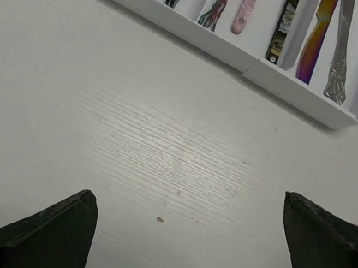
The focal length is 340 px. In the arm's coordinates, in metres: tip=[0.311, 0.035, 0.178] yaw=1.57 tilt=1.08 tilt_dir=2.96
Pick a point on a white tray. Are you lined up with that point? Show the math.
White tray: at (190, 33)
Where the gripper would land if lowered straight down: (137, 208)
Gap right in the picture ≈ 0.041 m
Gap up in the picture ≈ 0.164 m
Picture right, in the arm's axes = (cos(yaw), sin(yaw)) = (cos(1.57), sin(1.57)) = (0.001, 1.000)
Picture up, in the arm's axes = (-sin(yaw), cos(yaw)) = (-1.000, 0.001)
Move = gap right · picture right + gap up · picture up = 0.041 · (0.001, 1.000) + 0.164 · (-1.000, 0.001) = (-0.164, 0.041) m
New position = tip + move = (0.311, 0.035) + (-0.164, 0.041) = (0.147, 0.076) m
Distance to move = √((-0.164)² + 0.041²) = 0.169 m
Lined up (within 0.02 m)? 0.169 ≥ 0.02, so no
